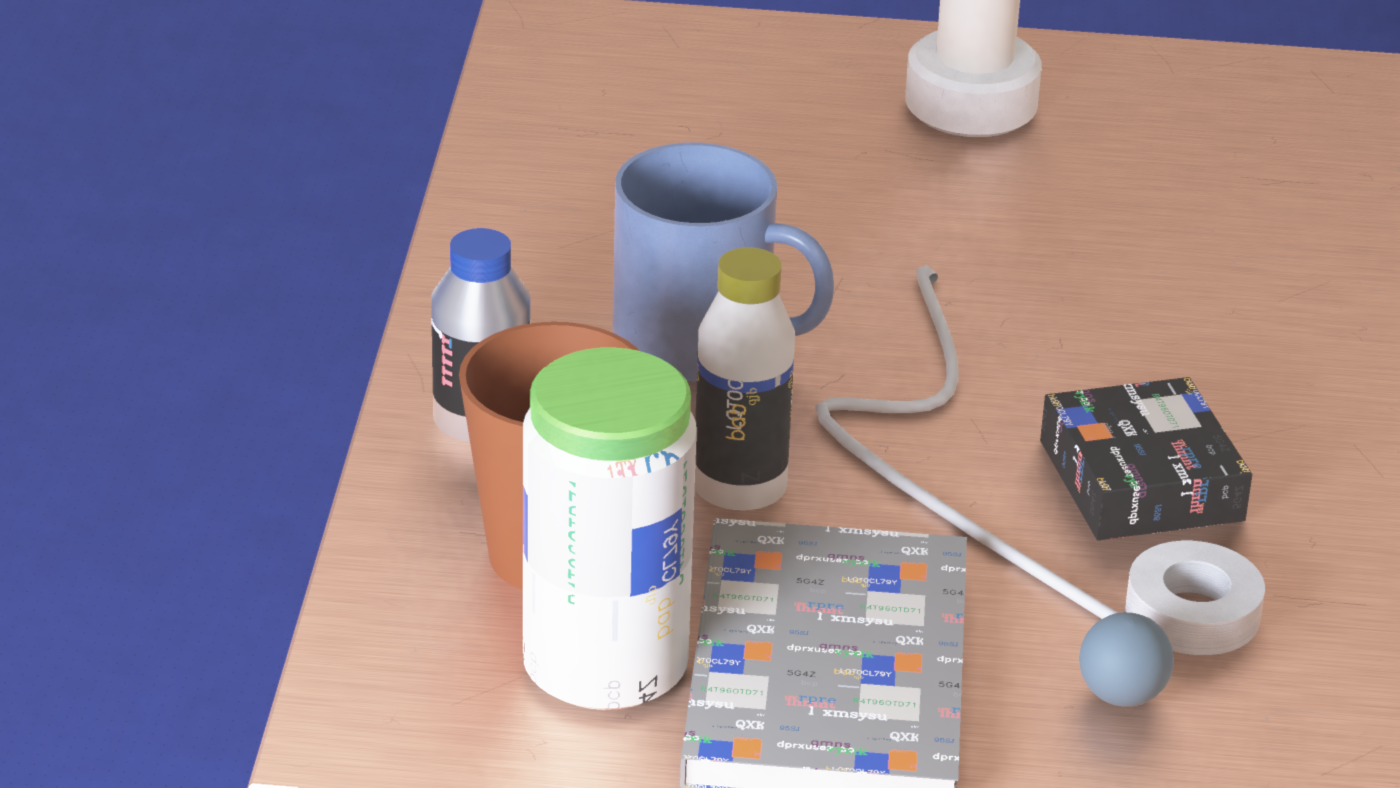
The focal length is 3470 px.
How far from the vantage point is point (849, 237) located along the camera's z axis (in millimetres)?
1908

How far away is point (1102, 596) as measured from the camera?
64.90 inches

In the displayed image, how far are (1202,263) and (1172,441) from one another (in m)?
0.219

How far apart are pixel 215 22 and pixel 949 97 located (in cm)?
170.4

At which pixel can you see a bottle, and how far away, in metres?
[744, 385], 1.655 metres

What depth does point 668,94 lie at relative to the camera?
203.3cm

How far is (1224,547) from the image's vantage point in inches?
65.02

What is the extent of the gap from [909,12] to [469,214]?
176.1 centimetres

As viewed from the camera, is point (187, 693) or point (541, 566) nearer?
point (541, 566)

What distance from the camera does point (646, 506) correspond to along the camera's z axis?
150.1 centimetres

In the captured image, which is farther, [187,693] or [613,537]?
[187,693]

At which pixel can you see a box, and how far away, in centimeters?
(1145, 458), 169.1 centimeters

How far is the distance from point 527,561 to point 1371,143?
0.695 meters

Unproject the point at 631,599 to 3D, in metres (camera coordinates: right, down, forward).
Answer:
(-0.030, 0.091, 1.527)

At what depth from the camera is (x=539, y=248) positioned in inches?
74.37

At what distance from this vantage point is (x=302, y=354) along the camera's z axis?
3058 mm

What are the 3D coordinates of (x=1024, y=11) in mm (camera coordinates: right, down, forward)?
(339, -400, 3626)

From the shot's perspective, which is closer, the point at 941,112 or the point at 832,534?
the point at 832,534

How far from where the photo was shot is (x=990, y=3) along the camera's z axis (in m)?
1.968
